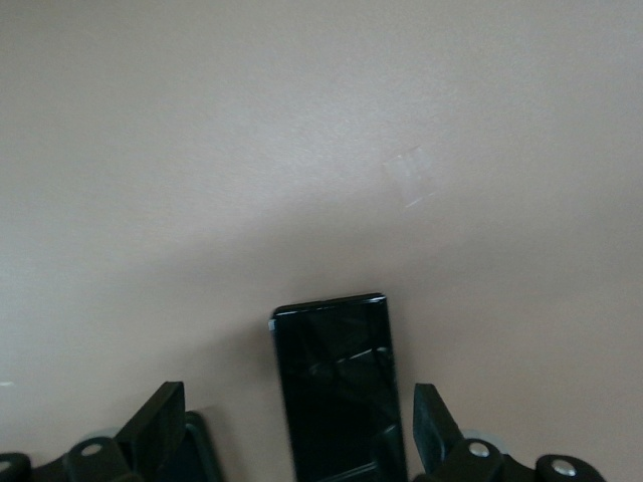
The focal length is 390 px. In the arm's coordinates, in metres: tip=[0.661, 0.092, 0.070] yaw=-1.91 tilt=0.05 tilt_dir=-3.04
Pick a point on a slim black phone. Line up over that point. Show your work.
Slim black phone: pixel (334, 345)
Spot straight below the gripper: (304, 336)
Gap right in the image ≈ 0.017 m
Gap up in the image ≈ -0.006 m
Image right, in the arm's axes = (cos(yaw), sin(yaw)) = (cos(-1.91), sin(-1.91)) = (-0.333, -0.943)
Image up, in the arm's axes = (-sin(yaw), cos(yaw)) = (0.943, -0.333)
Move = gap right × image right + gap up × image up = 0.017 × (-0.333, -0.943) + (-0.006) × (0.943, -0.333) = (-0.011, -0.014) m
Goal = tip + move = (0.661, 0.092) + (-0.011, -0.014) = (0.650, 0.078) m
Distance to move = √((-0.011)² + (-0.014)²) = 0.018 m
Lined up before the move (within 0.02 m)? 0.018 < 0.02, so yes
